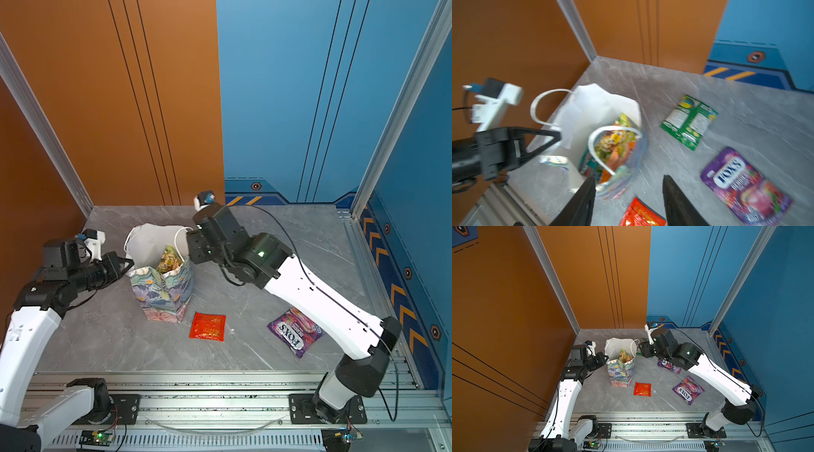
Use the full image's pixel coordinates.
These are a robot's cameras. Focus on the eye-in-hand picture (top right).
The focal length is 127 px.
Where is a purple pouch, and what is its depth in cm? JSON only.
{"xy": [745, 187], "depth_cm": 33.0}
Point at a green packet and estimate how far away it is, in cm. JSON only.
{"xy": [690, 121], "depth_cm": 43.8}
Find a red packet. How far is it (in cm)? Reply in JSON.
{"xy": [640, 215], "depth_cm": 35.7}
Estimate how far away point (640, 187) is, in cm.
40.0
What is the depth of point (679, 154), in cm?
42.5
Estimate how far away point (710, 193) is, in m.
0.360
